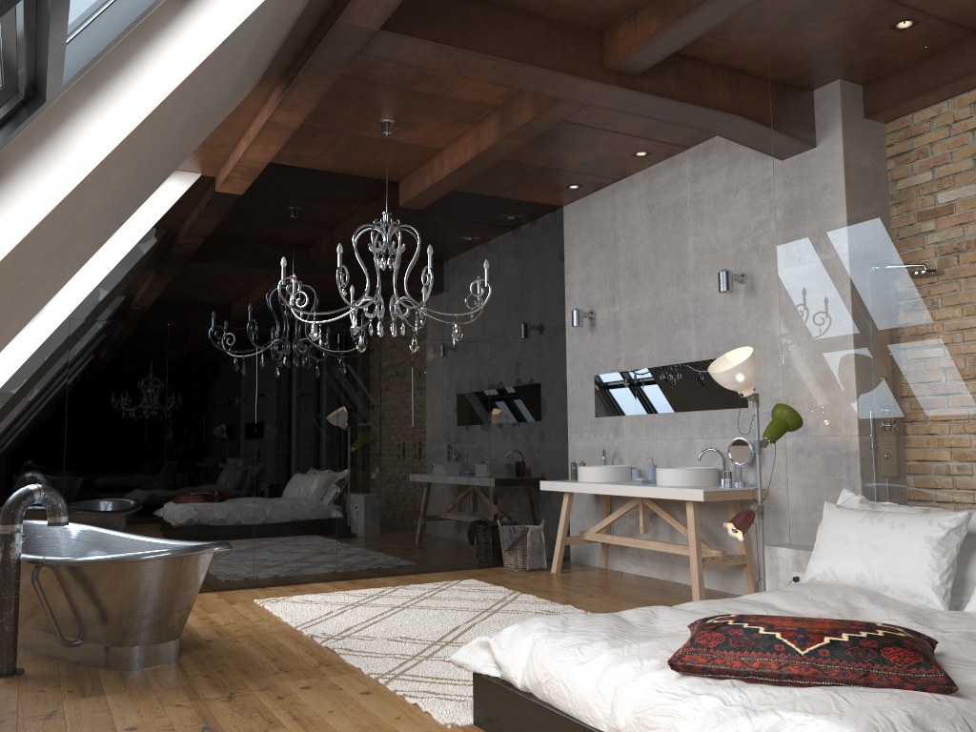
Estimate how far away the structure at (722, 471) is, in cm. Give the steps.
Edges: (697, 455), (725, 487)
Physical size ≈ 30.1 cm
Apparent size = √((725 − 697)² + (487 − 455)²) = 43 px
Focal length ≈ 850 px
Distance from the camera = focal length × physical size / apparent size = 850 × 30.1 / 43 = 595.0 cm
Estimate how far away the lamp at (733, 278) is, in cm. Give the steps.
Edges: (718, 280), (746, 280)
Physical size ≈ 20.3 cm
Apparent size = 746 − 718 = 28 px
Distance from the camera = focal length × physical size / apparent size = 850 × 20.3 / 28 = 616.2 cm
